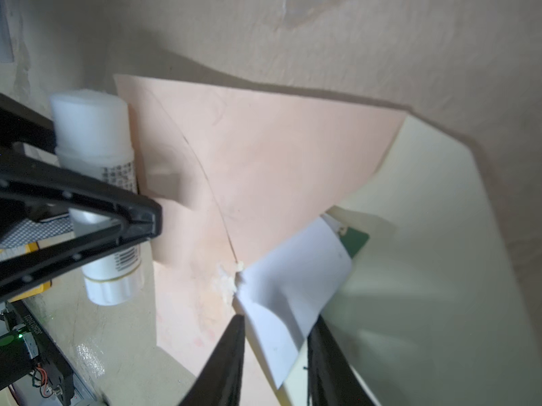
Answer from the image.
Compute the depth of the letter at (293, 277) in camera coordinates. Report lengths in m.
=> 0.092
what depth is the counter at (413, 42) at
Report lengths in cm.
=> 6.1
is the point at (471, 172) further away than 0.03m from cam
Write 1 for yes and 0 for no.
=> 1
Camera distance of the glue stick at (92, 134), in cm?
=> 8.4
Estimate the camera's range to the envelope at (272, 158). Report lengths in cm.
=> 8.7
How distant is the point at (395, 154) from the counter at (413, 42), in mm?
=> 28
